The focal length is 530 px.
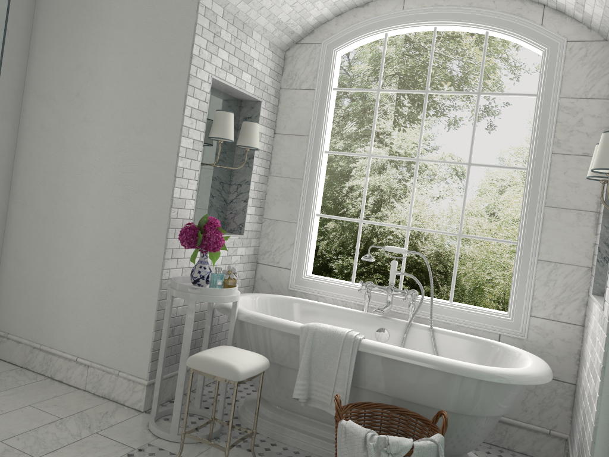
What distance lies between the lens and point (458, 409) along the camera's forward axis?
2.80 metres

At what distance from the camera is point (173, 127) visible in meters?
3.43

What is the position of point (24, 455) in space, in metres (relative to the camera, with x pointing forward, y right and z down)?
(2.70, -1.44, 1.28)

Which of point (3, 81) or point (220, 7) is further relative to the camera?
point (3, 81)

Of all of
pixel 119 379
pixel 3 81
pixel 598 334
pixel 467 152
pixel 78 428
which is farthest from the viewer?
pixel 467 152

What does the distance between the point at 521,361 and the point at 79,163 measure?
3.22 meters

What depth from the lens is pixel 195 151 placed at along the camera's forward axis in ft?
11.6

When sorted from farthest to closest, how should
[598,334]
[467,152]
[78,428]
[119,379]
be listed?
[467,152]
[119,379]
[78,428]
[598,334]

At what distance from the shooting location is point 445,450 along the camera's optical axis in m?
2.93

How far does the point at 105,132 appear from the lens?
3.68 metres

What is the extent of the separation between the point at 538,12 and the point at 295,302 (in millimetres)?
2704

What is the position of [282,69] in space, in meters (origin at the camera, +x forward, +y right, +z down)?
(4.50, -0.19, -1.16)

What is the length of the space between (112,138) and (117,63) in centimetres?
53

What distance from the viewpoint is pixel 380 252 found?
9299 millimetres

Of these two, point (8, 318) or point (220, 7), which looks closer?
point (220, 7)

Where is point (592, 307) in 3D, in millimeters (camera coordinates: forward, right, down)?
(3082, 1685, 594)

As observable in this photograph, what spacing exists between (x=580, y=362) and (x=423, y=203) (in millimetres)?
5776

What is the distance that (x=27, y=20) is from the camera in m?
4.02

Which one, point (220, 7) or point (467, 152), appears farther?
point (467, 152)

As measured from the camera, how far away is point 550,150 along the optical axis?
359 centimetres

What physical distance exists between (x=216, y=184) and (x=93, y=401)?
5.72 feet

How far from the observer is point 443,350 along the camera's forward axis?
3.52 metres

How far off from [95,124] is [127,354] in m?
1.61
